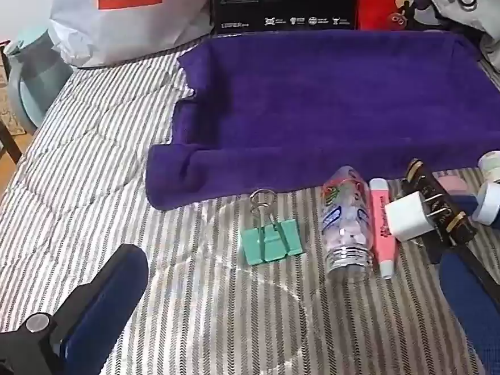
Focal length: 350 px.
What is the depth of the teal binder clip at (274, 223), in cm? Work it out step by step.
True span ≈ 3.7 cm
Endpoints: (243, 231), (292, 219)
Apparent span = √((292 - 243)² + (231 - 219)²) = 50 px
Distance = focal length · true span / apparent span = 350 · 3.7 / 50 = 25.9 cm
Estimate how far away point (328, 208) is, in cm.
25.0
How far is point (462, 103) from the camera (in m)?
0.371
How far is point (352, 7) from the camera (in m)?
0.482
